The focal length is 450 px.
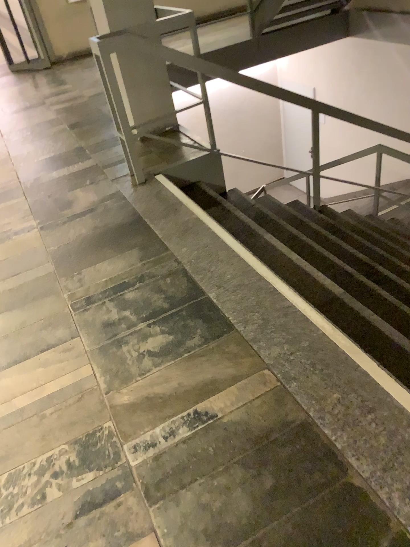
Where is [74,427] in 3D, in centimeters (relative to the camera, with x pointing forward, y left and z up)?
(160, 46, -56)

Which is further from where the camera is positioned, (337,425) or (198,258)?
(198,258)

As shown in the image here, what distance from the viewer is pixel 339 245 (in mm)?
2998

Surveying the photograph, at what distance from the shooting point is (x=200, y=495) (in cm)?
134

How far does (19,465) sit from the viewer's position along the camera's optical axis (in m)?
1.52

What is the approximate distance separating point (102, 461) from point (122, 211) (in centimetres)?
170

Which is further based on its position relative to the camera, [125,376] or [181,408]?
[125,376]

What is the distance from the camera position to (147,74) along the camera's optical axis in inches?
136

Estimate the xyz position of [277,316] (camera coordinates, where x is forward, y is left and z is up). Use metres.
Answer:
(1.88, -0.30, -0.20)

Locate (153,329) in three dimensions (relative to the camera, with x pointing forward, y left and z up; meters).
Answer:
(1.95, 0.22, -0.26)

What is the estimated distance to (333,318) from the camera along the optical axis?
201cm

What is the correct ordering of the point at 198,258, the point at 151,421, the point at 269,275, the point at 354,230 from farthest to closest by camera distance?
the point at 354,230 > the point at 198,258 > the point at 269,275 > the point at 151,421

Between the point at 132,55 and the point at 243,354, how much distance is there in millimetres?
2035

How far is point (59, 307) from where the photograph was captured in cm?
217

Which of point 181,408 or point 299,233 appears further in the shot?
point 299,233

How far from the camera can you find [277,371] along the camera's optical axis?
1.65 m

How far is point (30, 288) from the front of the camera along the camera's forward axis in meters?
2.35

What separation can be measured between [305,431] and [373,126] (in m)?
3.17

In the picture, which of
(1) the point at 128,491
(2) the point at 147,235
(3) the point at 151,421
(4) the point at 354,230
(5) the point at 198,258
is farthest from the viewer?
(4) the point at 354,230

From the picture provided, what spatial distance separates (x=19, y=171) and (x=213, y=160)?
63.5 inches

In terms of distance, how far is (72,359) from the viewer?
6.17ft

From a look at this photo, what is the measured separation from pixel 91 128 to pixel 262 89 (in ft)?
6.15

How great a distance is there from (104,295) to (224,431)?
3.20ft
